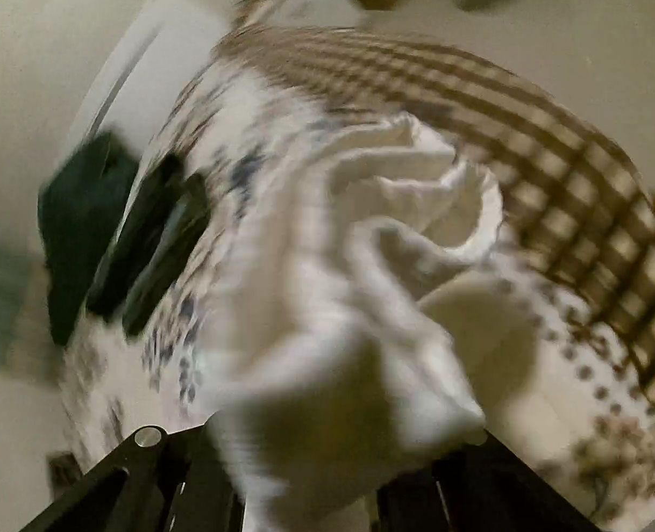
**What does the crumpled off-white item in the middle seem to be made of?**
Soft fabric

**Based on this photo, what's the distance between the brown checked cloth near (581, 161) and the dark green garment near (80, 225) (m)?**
1.528 m

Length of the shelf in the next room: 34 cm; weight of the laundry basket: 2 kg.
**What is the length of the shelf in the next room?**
34 cm

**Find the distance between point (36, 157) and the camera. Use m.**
1.293 m

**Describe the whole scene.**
A black two-jawed gripper reaches in from the bottom of the view, with a crumpled off-white cloth bunched up at its jaws. Behind it is a surface covered in floral-patterned and brown checked fabric, with some dark folded items lying on the left. The picture is somewhat blurry and tilted.

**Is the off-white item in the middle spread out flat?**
No, it is crumpled and bunched up.

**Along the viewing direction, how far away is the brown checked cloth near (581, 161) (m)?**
0.136 m

